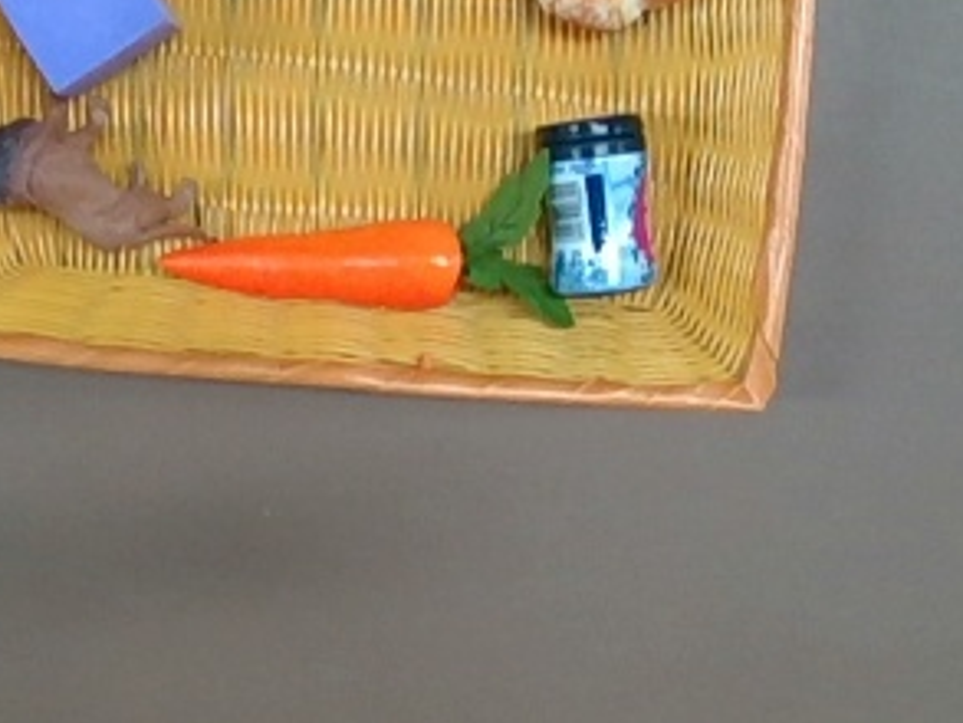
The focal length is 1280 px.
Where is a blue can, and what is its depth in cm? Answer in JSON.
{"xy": [596, 152], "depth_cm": 56.3}
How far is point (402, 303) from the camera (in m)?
0.593
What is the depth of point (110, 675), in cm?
66.0
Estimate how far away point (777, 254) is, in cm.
55.3
